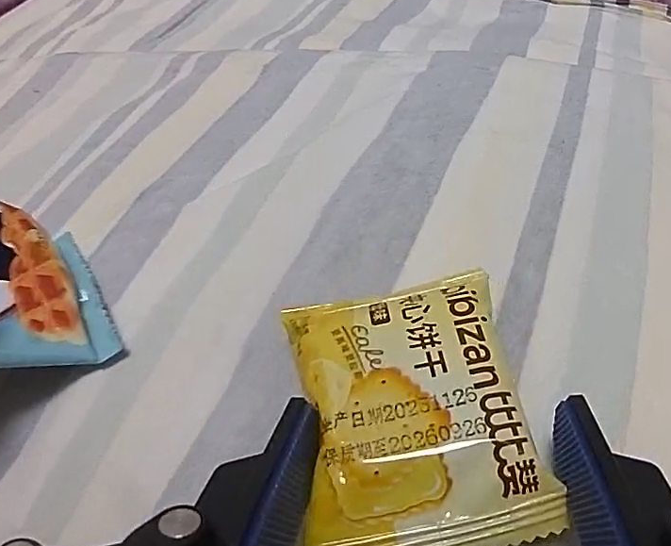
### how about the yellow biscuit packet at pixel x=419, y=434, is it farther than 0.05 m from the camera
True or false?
true

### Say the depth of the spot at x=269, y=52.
0.305 m

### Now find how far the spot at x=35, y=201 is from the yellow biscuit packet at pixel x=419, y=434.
0.220 m

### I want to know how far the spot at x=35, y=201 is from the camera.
0.249 m

